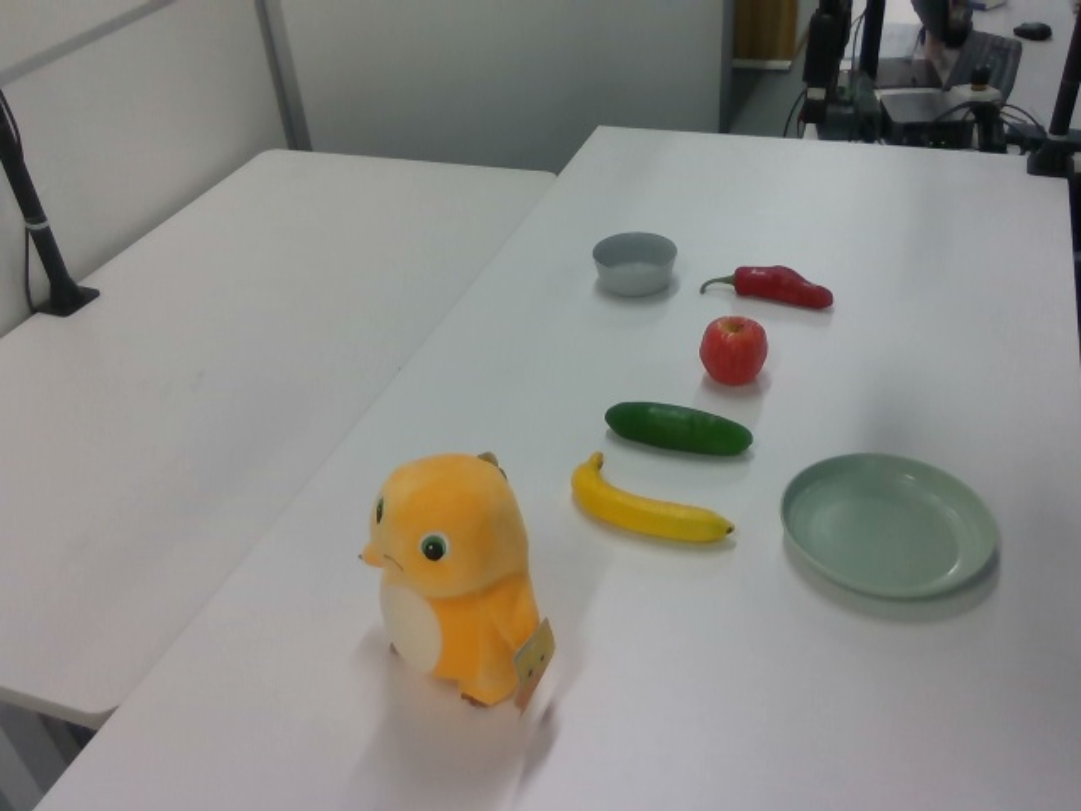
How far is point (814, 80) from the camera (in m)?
0.963
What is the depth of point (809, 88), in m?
0.985
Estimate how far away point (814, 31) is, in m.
0.945
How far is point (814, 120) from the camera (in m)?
1.002
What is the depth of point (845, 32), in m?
0.978
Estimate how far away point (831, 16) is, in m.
0.964
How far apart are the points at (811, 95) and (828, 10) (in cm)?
7.6
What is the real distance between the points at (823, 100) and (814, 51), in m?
0.057
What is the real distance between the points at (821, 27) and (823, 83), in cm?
5.0
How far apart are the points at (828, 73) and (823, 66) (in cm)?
12.1
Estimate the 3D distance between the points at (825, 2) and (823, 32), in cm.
3.7
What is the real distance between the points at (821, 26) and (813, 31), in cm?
0.8
